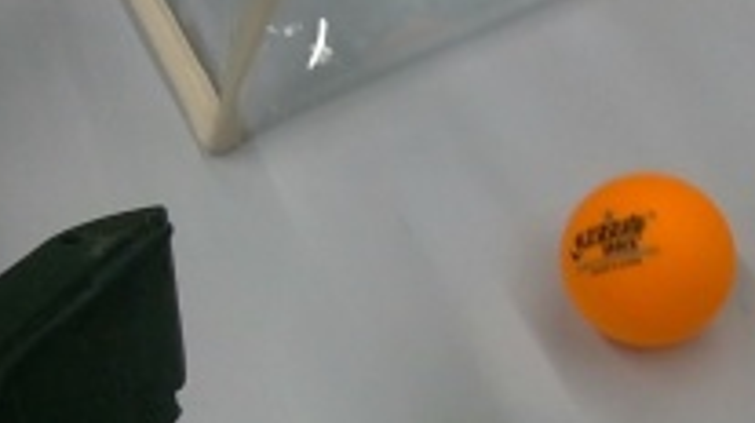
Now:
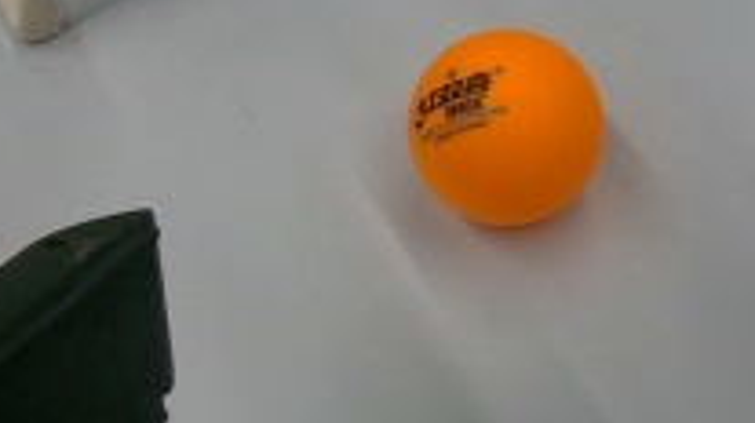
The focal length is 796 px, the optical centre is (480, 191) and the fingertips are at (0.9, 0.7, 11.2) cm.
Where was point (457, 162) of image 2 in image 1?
[610, 292]
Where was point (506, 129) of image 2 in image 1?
[656, 266]
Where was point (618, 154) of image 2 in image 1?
[747, 290]
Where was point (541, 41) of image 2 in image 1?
[685, 188]
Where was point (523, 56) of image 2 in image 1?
[670, 201]
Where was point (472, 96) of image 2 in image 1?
[628, 237]
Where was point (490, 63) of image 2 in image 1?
[643, 207]
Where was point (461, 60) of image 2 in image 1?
[615, 201]
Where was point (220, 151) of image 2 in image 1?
[383, 262]
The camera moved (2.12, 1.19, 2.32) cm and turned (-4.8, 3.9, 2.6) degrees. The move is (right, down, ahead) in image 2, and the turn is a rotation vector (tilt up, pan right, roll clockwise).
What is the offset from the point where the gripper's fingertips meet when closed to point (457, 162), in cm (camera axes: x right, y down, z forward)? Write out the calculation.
Match in image 1: (610, 292)
Lens distortion: small
With the camera's turn undone = (610, 292) rotated by (4.8, -3.9, -2.6) degrees = (557, 220)
Parallax in x = 557 − 457 = 100 px
Pixels from centre = 557 − 480 = 77 px
Depth = (focal length × move right − pixels from centre × move ahead) / parallax = (796 × 2.12 − 77 × 2.32) / 100 = (1687.52 − 178.64) / 100 = 1508.88 / 100 = 15.1 cm
Right of the camera = (x − centre x) × depth / focal length = (457 − 480) × 15.1 / 796 = -0.4 cm
Down from the camera = (y − centre y) × depth / focal length = (162 − 191) × 15.1 / 796 = -0.6 cm
From the fingertips = (right, down, depth) − fingertips = (-0.4, -0.6, 15.1) − (0.9, 0.7, 11.2) = (-1.3, -1.3, 3.9) cm
Between the fingers? no
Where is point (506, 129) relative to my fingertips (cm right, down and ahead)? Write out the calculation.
Match in image 1: (656, 266)
Lens distortion: small
With the camera's turn undone = (656, 266) rotated by (4.8, -3.9, -2.6) degrees = (601, 192)
Parallax in x = 601 − 506 = 95 px
Pixels from centre = 601 − 480 = 121 px
Depth = (focal length × move right − pixels from centre × move ahead) / parallax = (796 × 2.12 − 121 × 2.32) / 95 = (1687.52 − 280.72) / 95 = 1406.8 / 95 = 14.8 cm
Right of the camera = (x − centre x) × depth / focal length = (506 − 480) × 14.8 / 796 = 0.5 cm
Down from the camera = (y − centre y) × depth / focal length = (129 − 191) × 14.8 / 796 = -1.2 cm
From the fingertips = (right, down, depth) − fingertips = (0.5, -1.2, 14.8) − (0.9, 0.7, 11.2) = (-0.4, -1.9, 3.6) cm
Between the fingers? no
